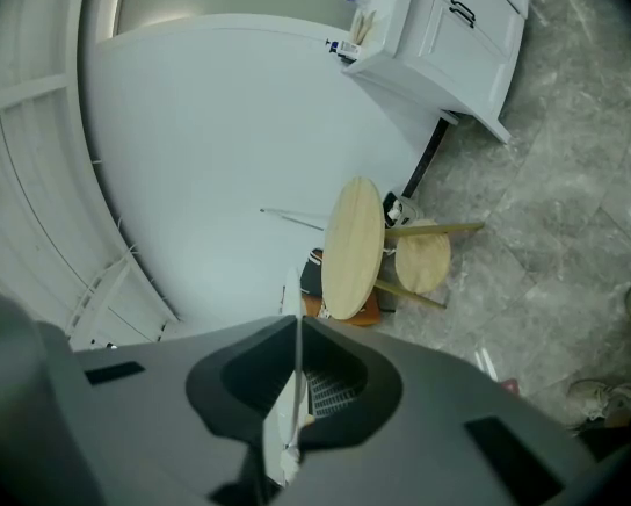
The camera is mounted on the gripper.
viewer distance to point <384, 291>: 1445 millimetres.
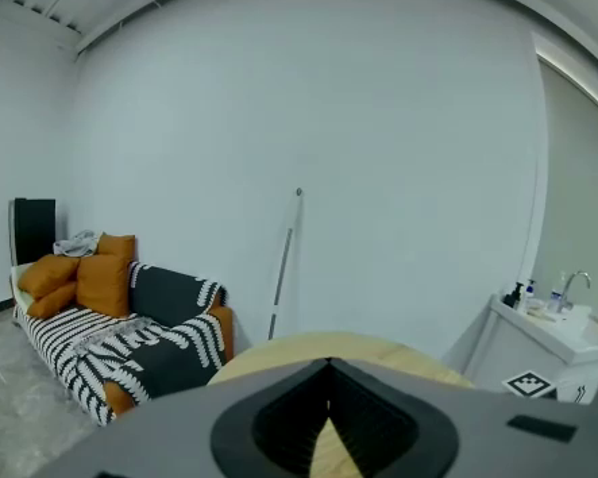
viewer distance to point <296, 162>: 874 millimetres.
